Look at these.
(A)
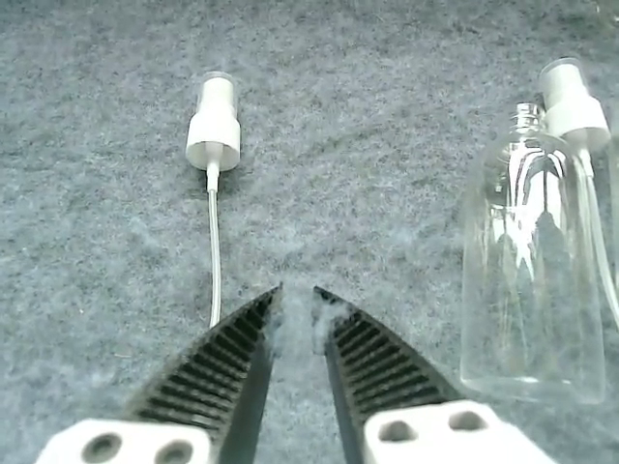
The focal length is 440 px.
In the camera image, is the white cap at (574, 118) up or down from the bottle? up
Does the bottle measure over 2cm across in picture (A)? Yes.
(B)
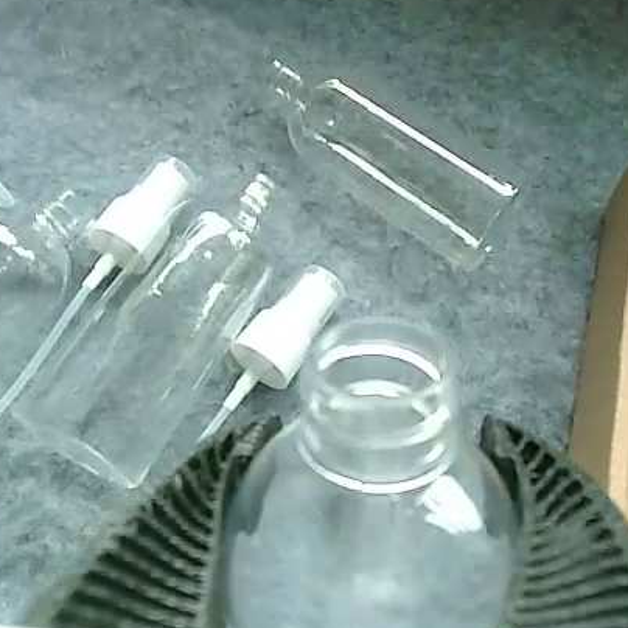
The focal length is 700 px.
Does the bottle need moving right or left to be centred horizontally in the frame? left
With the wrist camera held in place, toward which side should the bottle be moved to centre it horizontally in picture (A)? left
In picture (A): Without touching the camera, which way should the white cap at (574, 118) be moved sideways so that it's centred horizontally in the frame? left
